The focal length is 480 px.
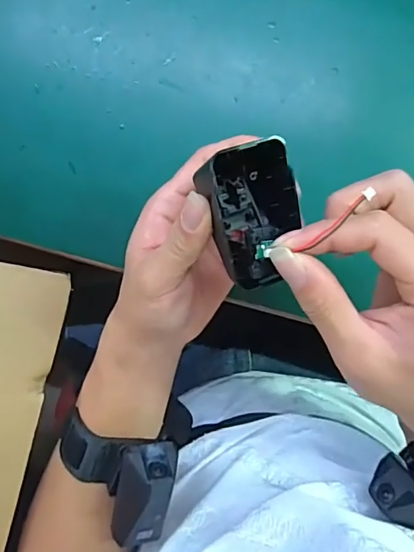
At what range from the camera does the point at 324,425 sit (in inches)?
16.08

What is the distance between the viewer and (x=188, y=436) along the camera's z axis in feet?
1.371

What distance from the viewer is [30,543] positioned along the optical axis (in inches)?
14.19

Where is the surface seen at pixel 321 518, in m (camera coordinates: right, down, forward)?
(0.066, 0.136, 0.310)

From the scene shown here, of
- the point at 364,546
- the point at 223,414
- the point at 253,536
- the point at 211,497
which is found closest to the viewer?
the point at 364,546

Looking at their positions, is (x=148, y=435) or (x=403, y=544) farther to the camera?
(x=148, y=435)

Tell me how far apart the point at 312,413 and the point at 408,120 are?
0.810 ft

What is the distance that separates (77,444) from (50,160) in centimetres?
19.3

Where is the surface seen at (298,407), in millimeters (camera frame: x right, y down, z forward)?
(76, 105, 432)

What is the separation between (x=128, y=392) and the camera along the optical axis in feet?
1.066

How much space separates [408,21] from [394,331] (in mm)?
255

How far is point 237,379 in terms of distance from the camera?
0.449 metres

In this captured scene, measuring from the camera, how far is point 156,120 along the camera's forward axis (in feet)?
1.100

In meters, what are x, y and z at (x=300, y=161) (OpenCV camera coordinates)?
(0.069, -0.086, 0.344)

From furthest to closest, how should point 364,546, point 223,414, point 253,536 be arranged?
point 223,414, point 253,536, point 364,546

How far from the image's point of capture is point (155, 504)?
31.0cm

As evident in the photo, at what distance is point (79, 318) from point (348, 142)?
0.233 m

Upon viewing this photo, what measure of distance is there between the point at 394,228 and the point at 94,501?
0.886 feet

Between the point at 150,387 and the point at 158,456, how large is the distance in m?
0.040

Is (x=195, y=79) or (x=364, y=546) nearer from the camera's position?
(x=364, y=546)

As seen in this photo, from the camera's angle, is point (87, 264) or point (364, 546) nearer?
point (364, 546)

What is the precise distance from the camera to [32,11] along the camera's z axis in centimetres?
32.8

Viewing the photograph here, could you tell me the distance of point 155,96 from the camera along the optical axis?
0.333 m
